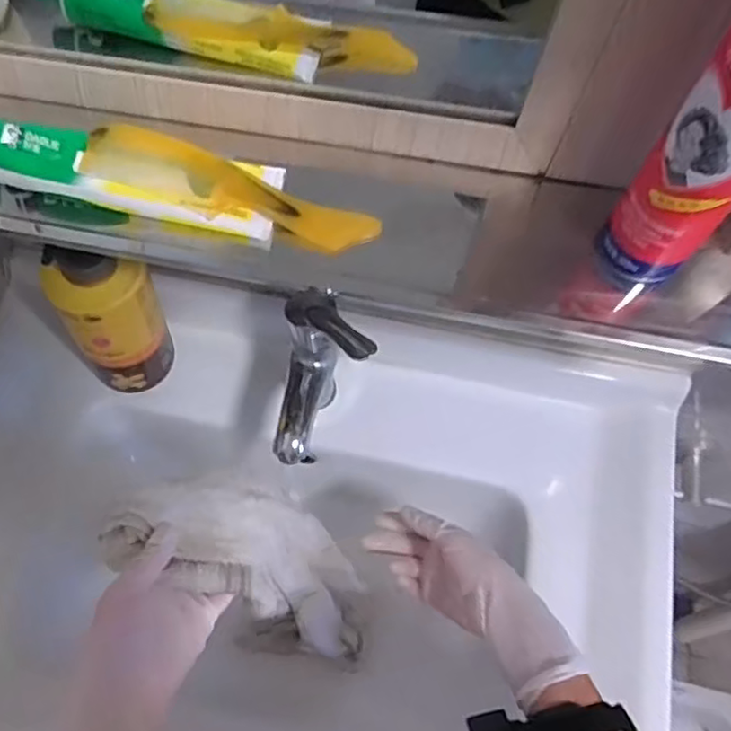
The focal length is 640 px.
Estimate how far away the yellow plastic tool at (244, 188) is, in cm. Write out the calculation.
Edges: (89, 140), (376, 239)
Actual size parallel to the image plane ≈ 18.8 cm
Apparent size = sqrt((376 - 89)^2 + (239 - 140)^2) = 304 px
Distance from the camera = focal length * actual size / apparent size = 640 * 18.8 / 304 = 39.6 cm
